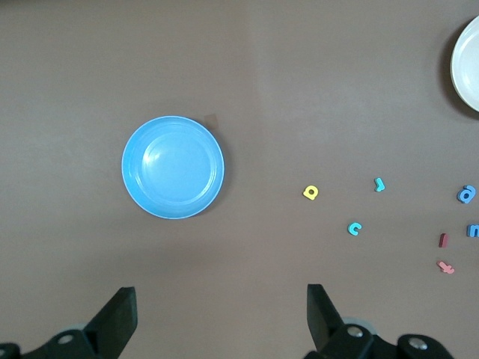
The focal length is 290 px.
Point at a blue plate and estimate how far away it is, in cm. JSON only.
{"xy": [173, 167], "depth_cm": 57.5}
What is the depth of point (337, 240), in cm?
58.2
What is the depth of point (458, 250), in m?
0.57
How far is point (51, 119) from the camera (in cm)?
57.9
